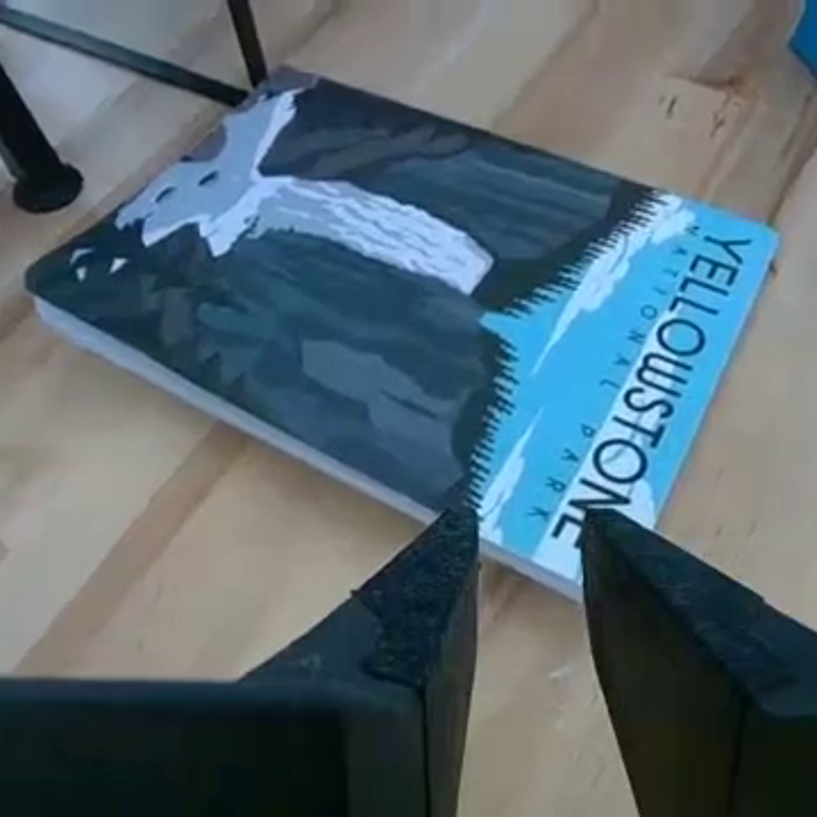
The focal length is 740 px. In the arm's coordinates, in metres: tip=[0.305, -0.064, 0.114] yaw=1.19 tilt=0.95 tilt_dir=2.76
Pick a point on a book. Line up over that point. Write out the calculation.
Book: at (423, 298)
Going straight down, the gripper lands at: (478, 712)
Error right in the picture ≈ -0.017 m
Error up in the picture ≈ 0.123 m
Picture right, in the arm's axes = (cos(yaw), sin(yaw)) = (cos(1.19), sin(1.19)) = (0.372, 0.928)
Picture up, in the arm's axes = (-sin(yaw), cos(yaw)) = (-0.928, 0.372)
Move = error right * picture right + error up * picture up = -0.017 * (0.372, 0.928) + 0.123 * (-0.928, 0.372) = (-0.120, 0.030) m
Goal = tip + move = (0.305, -0.064) + (-0.120, 0.030) = (0.185, -0.034) m
Length of the move = sqrt((-0.120)^2 + 0.030^2) = 0.124 m
Lined up before the move (within 0.02 m)? 0.124 >= 0.02, so no
